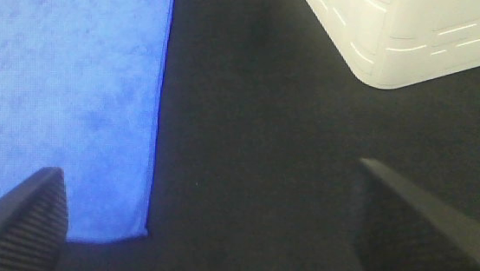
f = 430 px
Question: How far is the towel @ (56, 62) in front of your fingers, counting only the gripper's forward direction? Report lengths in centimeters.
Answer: 39 cm

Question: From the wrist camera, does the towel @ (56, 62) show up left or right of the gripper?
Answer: left

